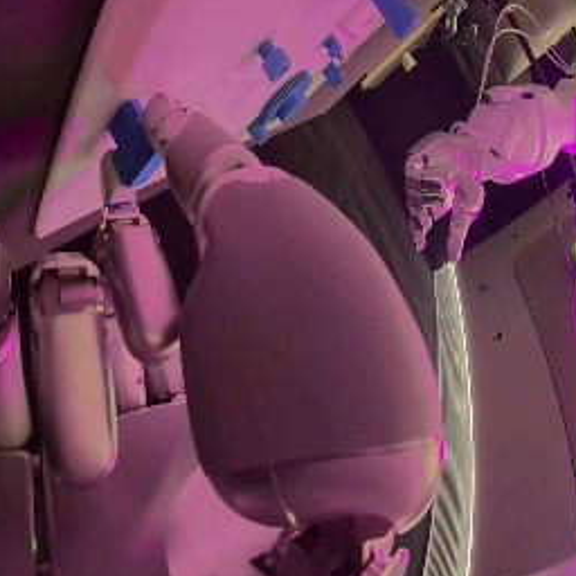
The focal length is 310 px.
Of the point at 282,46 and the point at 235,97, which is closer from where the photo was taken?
the point at 282,46

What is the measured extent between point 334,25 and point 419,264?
8.484 ft

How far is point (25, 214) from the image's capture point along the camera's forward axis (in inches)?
4.45

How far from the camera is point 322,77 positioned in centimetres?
36.3

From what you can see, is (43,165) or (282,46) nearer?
(43,165)

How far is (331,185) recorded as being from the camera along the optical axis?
1487mm

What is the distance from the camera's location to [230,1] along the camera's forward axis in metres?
0.08

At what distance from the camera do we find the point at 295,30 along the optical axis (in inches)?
5.49

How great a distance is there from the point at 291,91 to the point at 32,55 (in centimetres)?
23.9

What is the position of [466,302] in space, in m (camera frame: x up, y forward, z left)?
(-0.137, 2.363, -1.473)

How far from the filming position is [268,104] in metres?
0.27

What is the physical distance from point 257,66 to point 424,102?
2.63 metres

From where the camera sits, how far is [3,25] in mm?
37

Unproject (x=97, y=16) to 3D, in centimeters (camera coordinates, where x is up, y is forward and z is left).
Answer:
(6.6, 6.2, 5.4)

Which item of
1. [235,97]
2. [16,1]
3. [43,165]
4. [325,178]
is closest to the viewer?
[16,1]

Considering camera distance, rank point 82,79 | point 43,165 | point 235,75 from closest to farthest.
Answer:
point 82,79 → point 43,165 → point 235,75

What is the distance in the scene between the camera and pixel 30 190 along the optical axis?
101mm

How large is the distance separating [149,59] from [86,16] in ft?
0.07

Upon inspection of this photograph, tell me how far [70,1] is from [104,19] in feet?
0.04

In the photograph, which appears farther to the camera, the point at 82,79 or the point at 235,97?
the point at 235,97

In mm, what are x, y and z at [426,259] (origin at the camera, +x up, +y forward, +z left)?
(168, 2736, -1283)

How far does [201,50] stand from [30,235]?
0.453 feet

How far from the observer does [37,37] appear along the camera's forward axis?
0.05 metres
